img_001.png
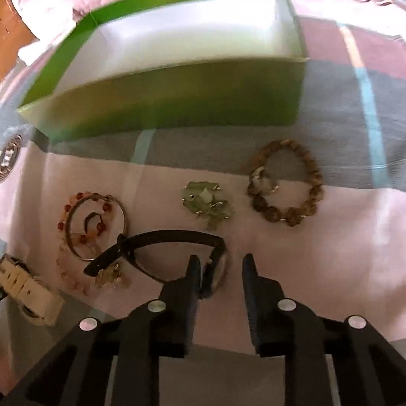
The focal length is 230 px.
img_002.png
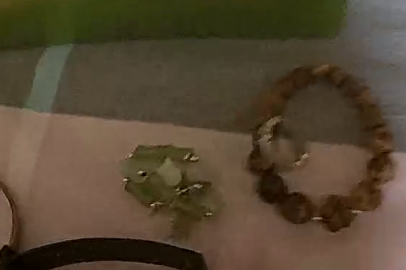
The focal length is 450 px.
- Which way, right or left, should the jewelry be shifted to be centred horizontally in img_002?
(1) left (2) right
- (1) left
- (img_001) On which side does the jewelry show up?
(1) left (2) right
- (2) right
